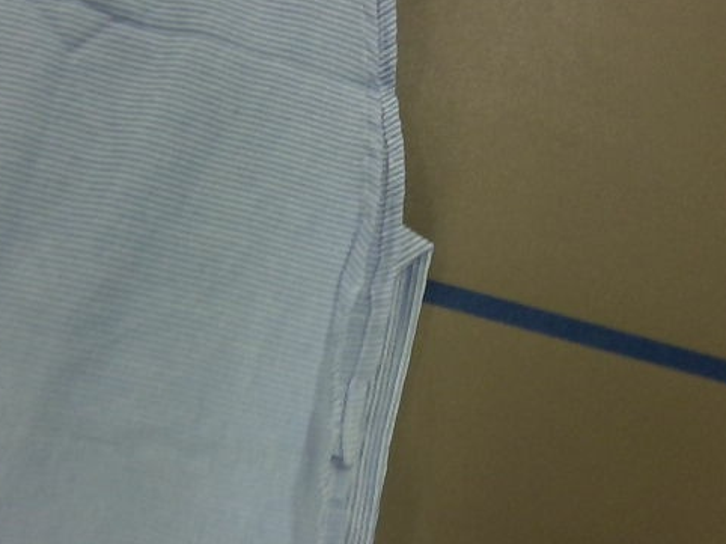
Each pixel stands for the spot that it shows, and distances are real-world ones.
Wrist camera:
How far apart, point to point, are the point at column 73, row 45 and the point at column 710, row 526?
about 313 millimetres
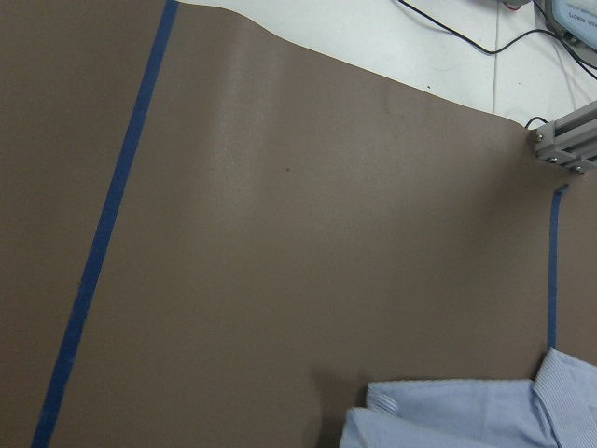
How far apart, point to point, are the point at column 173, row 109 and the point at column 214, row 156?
about 47 millimetres
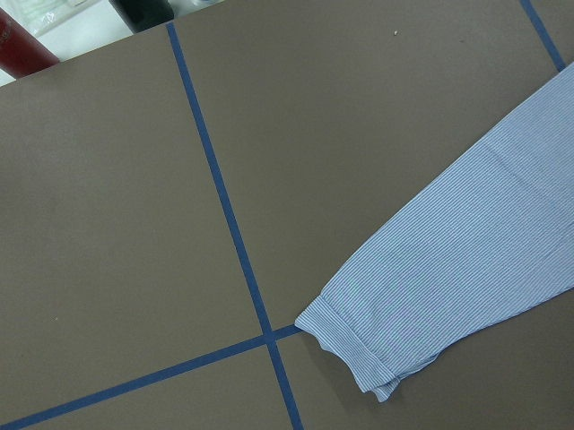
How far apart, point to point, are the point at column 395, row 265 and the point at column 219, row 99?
about 277 millimetres
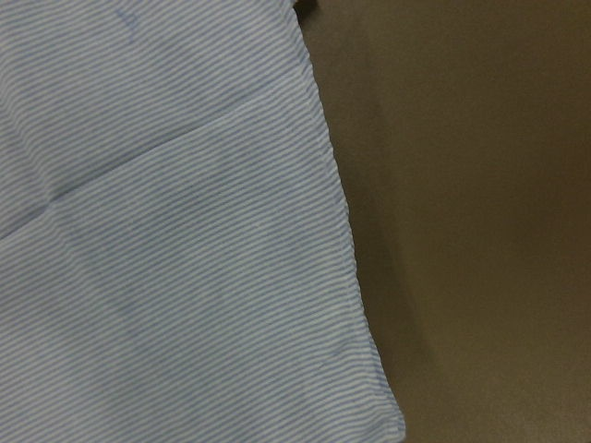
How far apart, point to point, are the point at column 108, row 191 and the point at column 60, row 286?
about 47 millimetres
